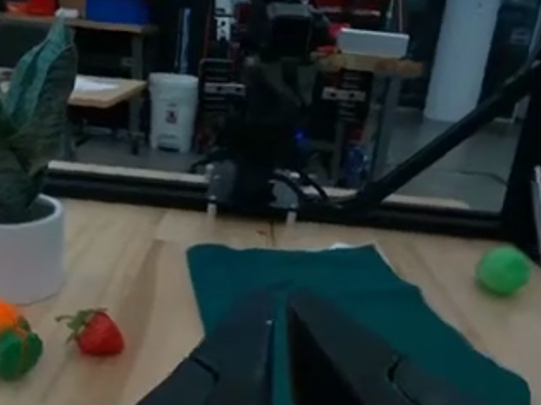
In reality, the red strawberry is 3.0 cm wide.
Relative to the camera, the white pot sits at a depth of 47.0 cm.
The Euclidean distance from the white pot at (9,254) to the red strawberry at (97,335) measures 11.5 cm.
